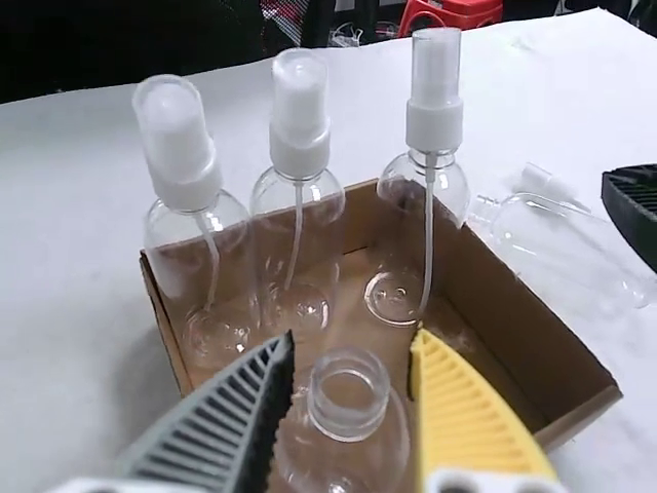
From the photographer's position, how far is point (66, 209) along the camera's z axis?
32.0cm

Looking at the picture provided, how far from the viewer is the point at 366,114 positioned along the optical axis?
1.294ft

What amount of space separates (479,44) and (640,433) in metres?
0.39

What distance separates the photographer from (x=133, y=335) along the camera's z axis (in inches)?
9.91

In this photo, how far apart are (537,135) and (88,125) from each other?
365 millimetres

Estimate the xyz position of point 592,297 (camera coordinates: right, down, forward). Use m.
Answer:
(0.155, 0.028, 0.270)

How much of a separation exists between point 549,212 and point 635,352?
0.355ft

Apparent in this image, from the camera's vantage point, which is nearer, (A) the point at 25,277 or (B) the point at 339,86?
(A) the point at 25,277

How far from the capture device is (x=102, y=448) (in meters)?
0.21

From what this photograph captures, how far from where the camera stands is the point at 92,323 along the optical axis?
0.26 metres

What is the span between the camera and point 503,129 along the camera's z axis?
37.8 centimetres

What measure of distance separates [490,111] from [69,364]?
0.36m

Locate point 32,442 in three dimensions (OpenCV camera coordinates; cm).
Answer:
(-13.6, 8.9, 21.3)

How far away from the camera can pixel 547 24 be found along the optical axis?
1.676 feet

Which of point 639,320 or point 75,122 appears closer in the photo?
point 639,320

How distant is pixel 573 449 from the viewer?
21.4 centimetres

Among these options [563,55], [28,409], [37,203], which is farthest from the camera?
[563,55]

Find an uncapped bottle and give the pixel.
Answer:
(349,404)
